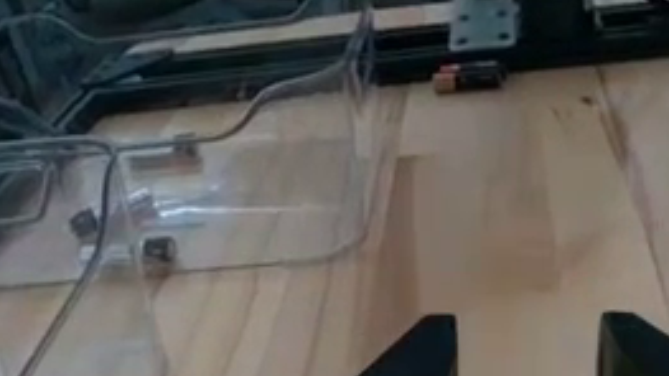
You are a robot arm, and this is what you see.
Checking: how far is the surface at (464, 313) from my camera right now in cm? Number only.
37.8

distance the surface at (36, 105) and the surface at (484, 260)
[cm] Number only.
37.6

Report the depth value at the surface at (44, 85). [cm] Number only.
64.3

In this picture, how far from the camera is the surface at (665, 171) in cm? Number only.
44.8

I want to know how far the surface at (484, 260) is from the camera. [cm] Number only.
41.1

